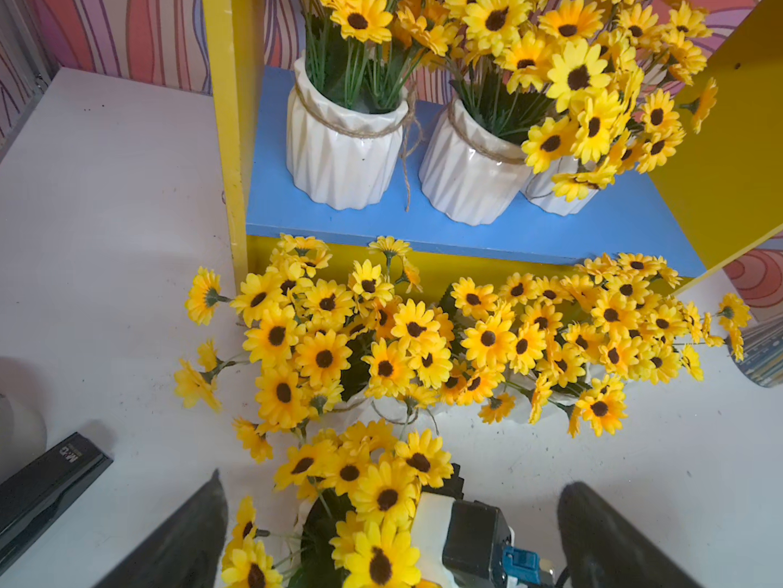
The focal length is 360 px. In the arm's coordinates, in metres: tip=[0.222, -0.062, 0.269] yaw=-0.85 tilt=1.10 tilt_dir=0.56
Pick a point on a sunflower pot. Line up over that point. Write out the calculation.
Sunflower pot: at (538, 192)
Spot straight below the gripper: (296, 545)
Error right in the image ≈ 0.178 m
Error up in the image ≈ 0.268 m
Image right, in the arm's axes = (cos(yaw), sin(yaw)) = (cos(-0.85), sin(-0.85)) = (0.660, -0.751)
Image up, in the arm's axes = (-sin(yaw), cos(yaw)) = (0.751, 0.660)
Move = error right × image right + error up × image up = 0.178 × (0.660, -0.751) + 0.268 × (0.751, 0.660) = (0.319, 0.043) m
Goal = tip + move = (0.222, -0.062) + (0.319, 0.043) = (0.541, -0.019) m
Length of the move = √(0.319² + 0.043²) = 0.322 m
Lined up to begin with (within 0.02 m)? 0.322 ≥ 0.02, so no
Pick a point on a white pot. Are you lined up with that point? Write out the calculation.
White pot: at (470, 185)
Spot straight below the gripper: (296, 545)
Error right in the image ≈ 0.091 m
Error up in the image ≈ 0.229 m
Image right, in the arm's axes = (cos(yaw), sin(yaw)) = (cos(-0.85), sin(-0.85)) = (0.660, -0.751)
Image up, in the arm's axes = (-sin(yaw), cos(yaw)) = (0.751, 0.660)
Move = error right × image right + error up × image up = 0.091 × (0.660, -0.751) + 0.229 × (0.751, 0.660) = (0.232, 0.083) m
Goal = tip + move = (0.222, -0.062) + (0.232, 0.083) = (0.454, 0.021) m
Length of the move = √(0.232² + 0.083²) = 0.246 m
Lined up (within 0.02 m)? 0.246 ≥ 0.02, so no
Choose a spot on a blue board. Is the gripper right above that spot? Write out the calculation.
Blue board: at (625, 222)
Spot straight below the gripper: (296, 545)
Error right in the image ≈ 0.310 m
Error up in the image ≈ 0.286 m
Image right, in the arm's axes = (cos(yaw), sin(yaw)) = (cos(-0.85), sin(-0.85)) = (0.660, -0.751)
Image up, in the arm's axes = (-sin(yaw), cos(yaw)) = (0.751, 0.660)
Move = error right × image right + error up × image up = 0.310 × (0.660, -0.751) + 0.286 × (0.751, 0.660) = (0.419, -0.044) m
Goal = tip + move = (0.222, -0.062) + (0.419, -0.044) = (0.641, -0.106) m
Length of the move = √(0.419² + (-0.044)²) = 0.421 m
Lined up (within 0.02 m)? 0.421 ≥ 0.02, so no
